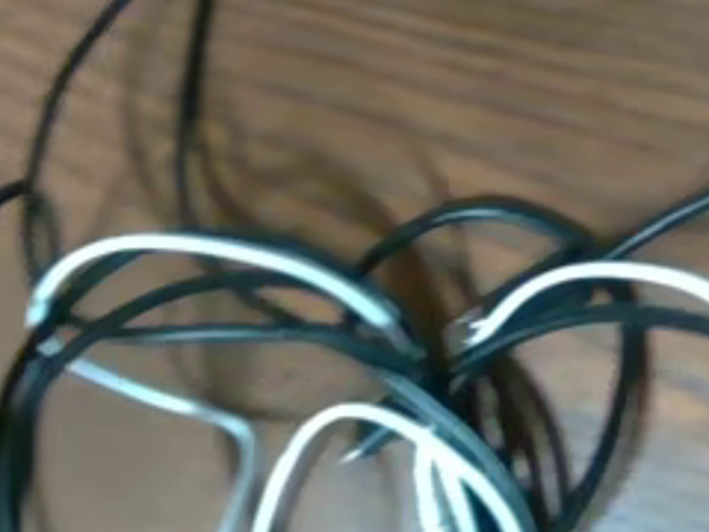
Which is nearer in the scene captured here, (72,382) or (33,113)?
(72,382)

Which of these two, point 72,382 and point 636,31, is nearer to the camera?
point 636,31

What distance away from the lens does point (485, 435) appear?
0.246 m

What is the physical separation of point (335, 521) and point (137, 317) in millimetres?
83

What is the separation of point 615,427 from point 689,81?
0.282ft

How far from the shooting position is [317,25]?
292 millimetres

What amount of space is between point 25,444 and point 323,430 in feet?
0.386

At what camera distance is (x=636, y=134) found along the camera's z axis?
236mm

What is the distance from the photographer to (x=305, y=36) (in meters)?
0.294

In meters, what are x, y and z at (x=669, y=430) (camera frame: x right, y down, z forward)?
(0.075, 0.039, 0.222)

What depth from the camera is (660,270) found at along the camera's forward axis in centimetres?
21.6

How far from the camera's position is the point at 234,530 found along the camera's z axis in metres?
0.284

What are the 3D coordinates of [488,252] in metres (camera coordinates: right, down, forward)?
(0.036, -0.003, 0.252)

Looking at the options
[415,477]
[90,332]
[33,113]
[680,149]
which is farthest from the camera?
[33,113]

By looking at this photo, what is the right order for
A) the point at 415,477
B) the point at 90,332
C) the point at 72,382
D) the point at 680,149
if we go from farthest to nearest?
the point at 72,382, the point at 90,332, the point at 415,477, the point at 680,149

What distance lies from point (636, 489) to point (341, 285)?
89 millimetres

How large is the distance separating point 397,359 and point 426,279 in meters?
0.031

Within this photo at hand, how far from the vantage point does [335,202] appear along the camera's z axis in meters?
0.280

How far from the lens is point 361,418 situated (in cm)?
26.5

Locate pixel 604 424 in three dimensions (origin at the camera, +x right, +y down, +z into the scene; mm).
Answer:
(62, 39, 230)

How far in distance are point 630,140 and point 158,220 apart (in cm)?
15.4

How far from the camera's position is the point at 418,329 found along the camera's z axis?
0.855 feet

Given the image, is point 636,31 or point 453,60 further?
point 453,60
